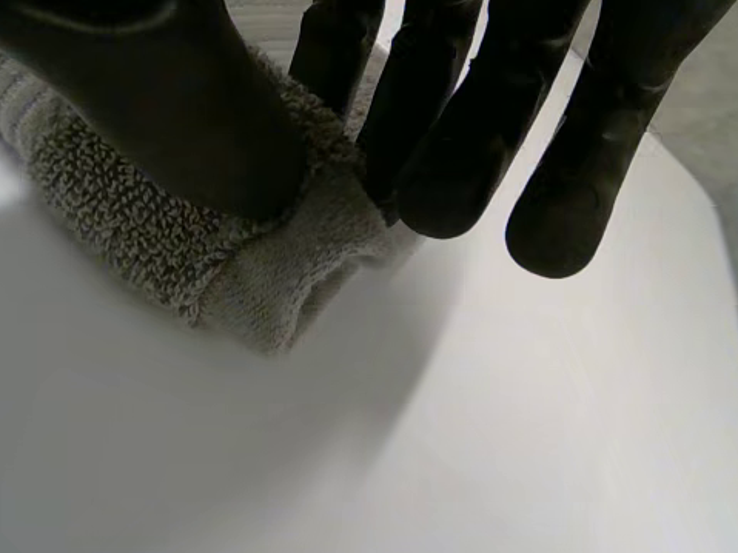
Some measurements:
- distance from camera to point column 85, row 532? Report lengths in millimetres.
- Its depth is about 99mm.
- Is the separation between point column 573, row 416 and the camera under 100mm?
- no
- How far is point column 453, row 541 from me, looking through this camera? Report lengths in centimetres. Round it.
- Maybe 15cm.
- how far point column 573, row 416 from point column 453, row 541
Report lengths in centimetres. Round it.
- Roughly 8cm.
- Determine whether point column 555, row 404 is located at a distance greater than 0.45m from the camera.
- no
